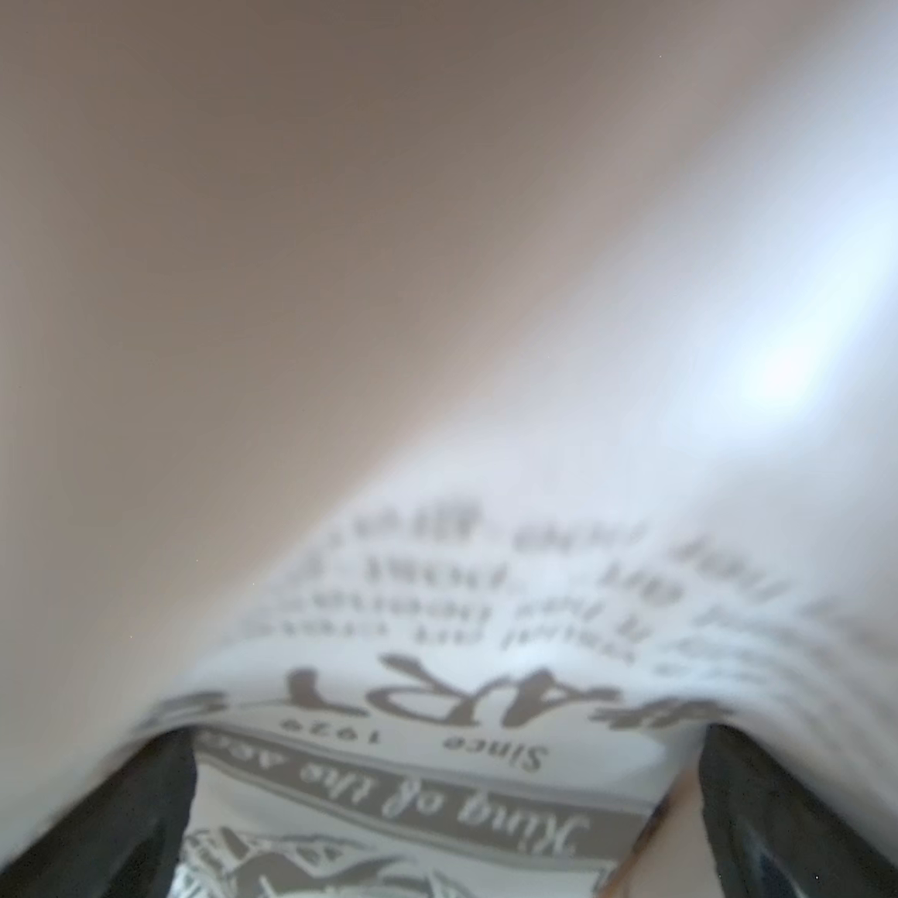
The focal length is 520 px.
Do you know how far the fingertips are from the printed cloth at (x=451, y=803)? ~1.5 centimeters.
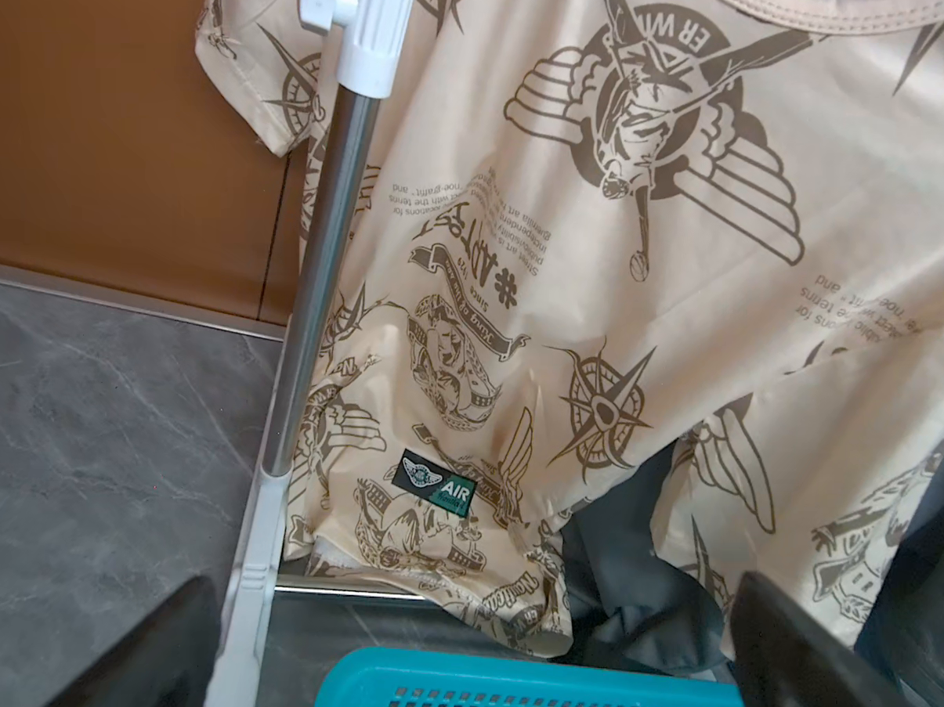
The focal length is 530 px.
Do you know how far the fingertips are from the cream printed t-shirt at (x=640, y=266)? ~22.2 centimeters.
